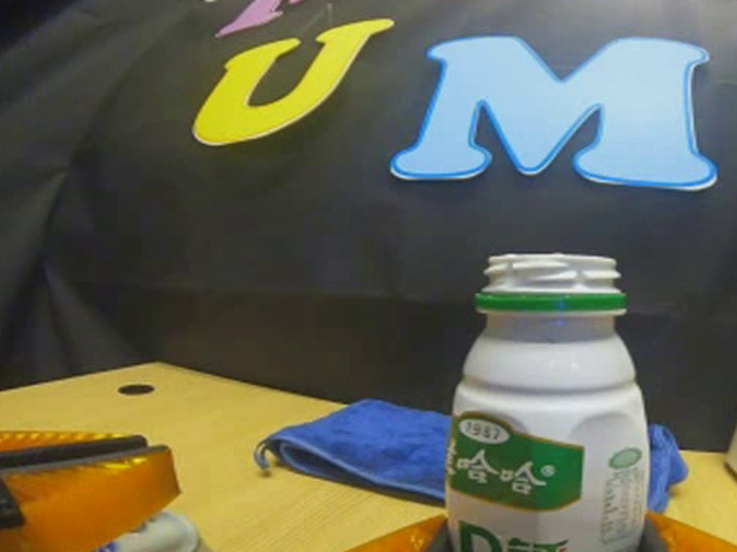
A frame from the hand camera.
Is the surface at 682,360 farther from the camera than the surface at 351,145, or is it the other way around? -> the surface at 351,145
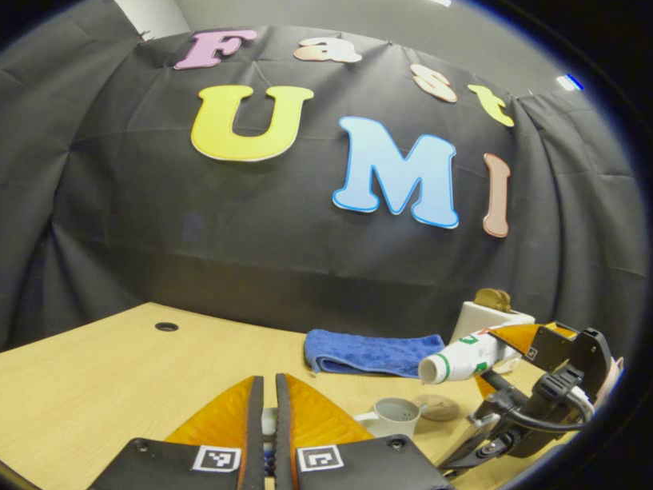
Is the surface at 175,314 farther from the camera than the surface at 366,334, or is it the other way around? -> the surface at 366,334
